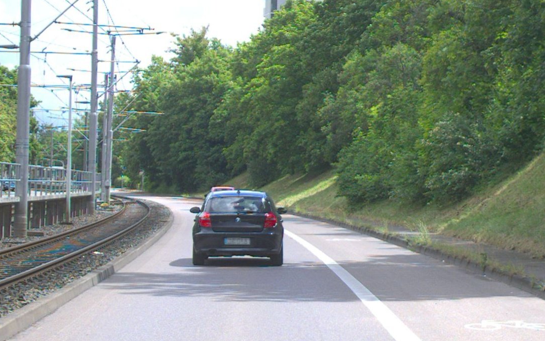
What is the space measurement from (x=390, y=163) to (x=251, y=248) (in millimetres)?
40600

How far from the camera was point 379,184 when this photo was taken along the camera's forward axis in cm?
7226

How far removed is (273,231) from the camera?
3126 centimetres

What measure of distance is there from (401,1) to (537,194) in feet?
116

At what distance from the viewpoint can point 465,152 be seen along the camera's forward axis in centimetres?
5316

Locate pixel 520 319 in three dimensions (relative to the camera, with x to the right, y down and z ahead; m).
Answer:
(2.88, 1.71, 19.84)

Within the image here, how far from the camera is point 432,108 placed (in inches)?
2521

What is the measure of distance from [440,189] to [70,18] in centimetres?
1689

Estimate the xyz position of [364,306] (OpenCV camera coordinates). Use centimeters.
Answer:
(118, 173, 2198)

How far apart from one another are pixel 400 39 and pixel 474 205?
27.6m

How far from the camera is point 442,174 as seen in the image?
5918 cm

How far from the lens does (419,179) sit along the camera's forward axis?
60842 millimetres

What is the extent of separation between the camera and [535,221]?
38893mm

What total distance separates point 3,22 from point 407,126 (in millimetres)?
23798

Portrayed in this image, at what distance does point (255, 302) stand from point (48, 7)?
2719cm

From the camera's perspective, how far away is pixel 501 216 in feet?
144

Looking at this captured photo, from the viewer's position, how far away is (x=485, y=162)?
52.9 metres

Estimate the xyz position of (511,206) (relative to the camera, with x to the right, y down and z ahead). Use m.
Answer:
(6.32, 0.94, 45.29)
